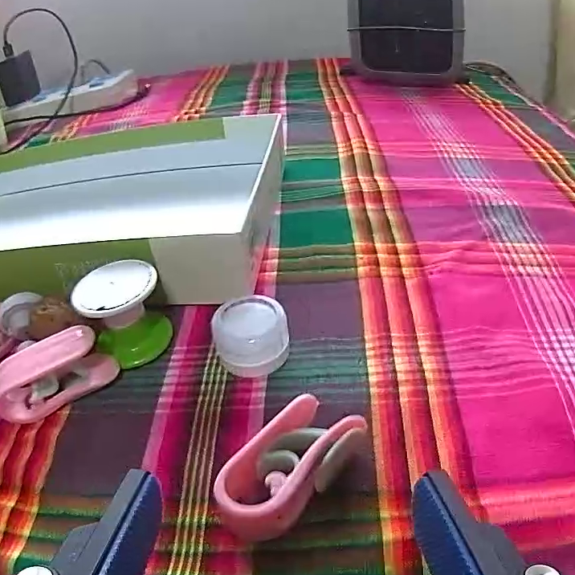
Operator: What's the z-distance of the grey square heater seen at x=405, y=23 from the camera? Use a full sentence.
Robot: From where the picture was taken, the grey square heater seen at x=405, y=23 is about 0.395 meters away.
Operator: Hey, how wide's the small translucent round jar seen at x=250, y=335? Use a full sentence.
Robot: From the image, the width of the small translucent round jar seen at x=250, y=335 is estimated at 0.028 meters.
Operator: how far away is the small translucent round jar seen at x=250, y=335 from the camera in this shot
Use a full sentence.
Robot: The distance from the camera to the small translucent round jar seen at x=250, y=335 comes out to 0.173 meters.
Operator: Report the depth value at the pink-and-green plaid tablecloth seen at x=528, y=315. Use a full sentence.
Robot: The distance between the lens and the pink-and-green plaid tablecloth seen at x=528, y=315 is 0.190 meters.
